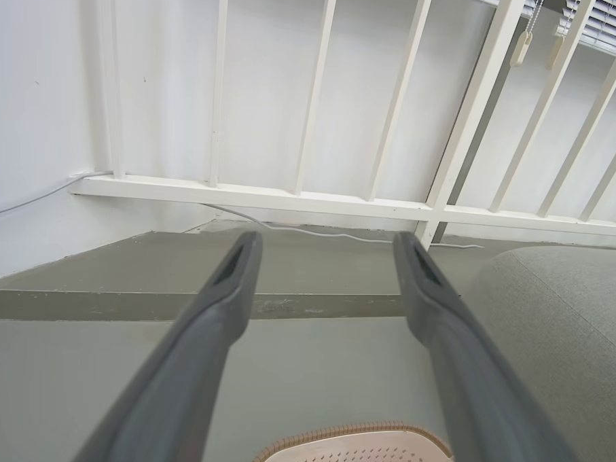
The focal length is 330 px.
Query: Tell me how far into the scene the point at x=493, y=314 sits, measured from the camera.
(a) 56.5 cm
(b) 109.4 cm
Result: a
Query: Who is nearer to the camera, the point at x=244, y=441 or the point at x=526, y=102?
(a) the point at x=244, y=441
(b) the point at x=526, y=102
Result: a
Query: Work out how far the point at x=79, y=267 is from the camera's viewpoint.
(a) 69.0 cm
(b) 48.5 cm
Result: a
